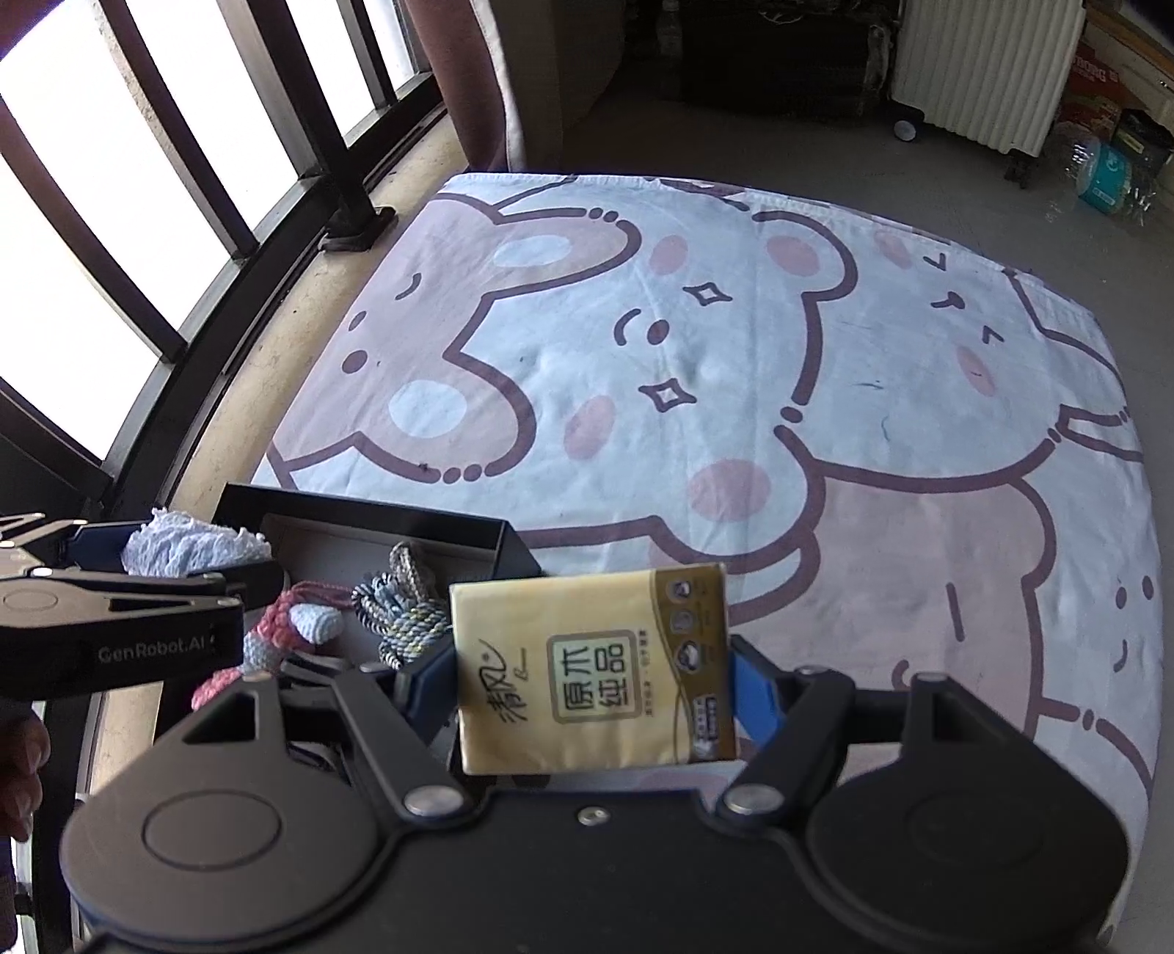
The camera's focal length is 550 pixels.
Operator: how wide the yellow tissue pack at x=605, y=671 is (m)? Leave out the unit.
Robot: 0.064
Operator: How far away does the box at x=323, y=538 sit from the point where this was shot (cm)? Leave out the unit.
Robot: 31.5
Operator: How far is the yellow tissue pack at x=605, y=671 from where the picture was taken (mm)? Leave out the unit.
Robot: 122
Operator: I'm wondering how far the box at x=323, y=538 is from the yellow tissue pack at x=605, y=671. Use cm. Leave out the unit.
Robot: 26.2
